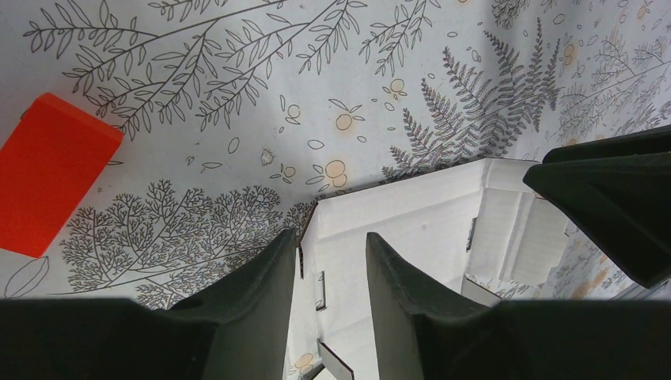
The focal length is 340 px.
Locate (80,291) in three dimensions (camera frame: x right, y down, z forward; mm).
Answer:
(-106, 41, 139)

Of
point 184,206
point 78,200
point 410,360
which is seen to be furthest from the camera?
point 184,206

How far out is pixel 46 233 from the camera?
0.373ft

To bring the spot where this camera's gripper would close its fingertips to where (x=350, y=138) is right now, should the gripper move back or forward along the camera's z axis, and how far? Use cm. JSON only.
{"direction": "forward", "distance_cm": 2.2}

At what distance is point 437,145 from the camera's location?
0.660 feet

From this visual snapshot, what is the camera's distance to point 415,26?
0.163 m

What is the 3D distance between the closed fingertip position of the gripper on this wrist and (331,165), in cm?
4.0

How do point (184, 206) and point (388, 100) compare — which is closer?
point (184, 206)

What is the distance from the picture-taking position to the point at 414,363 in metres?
0.060

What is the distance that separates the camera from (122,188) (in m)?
0.131

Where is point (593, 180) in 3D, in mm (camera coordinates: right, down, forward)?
(132, -7, 173)

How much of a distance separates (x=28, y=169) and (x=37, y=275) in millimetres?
50

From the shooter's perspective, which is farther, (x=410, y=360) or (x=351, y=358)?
(x=351, y=358)

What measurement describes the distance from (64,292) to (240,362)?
0.387 ft

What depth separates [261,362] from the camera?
8.0 centimetres

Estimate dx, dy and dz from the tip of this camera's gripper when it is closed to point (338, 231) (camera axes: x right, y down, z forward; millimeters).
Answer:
(3, 2, 41)

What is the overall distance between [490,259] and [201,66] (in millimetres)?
232

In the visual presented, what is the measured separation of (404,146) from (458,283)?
0.462 feet

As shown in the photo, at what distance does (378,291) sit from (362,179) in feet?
0.296

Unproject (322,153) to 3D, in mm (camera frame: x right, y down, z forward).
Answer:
(-7, -19, 167)

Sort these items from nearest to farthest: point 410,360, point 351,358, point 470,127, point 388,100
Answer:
point 410,360 < point 388,100 < point 470,127 < point 351,358

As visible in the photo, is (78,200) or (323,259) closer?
(78,200)

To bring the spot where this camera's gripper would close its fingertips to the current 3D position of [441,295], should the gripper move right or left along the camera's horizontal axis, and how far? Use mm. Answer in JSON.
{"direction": "right", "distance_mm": 26}

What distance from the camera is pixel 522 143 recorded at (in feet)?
0.786

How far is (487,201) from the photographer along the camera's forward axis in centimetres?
23.9

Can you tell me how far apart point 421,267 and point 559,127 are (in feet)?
0.489

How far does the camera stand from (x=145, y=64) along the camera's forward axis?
0.390 ft
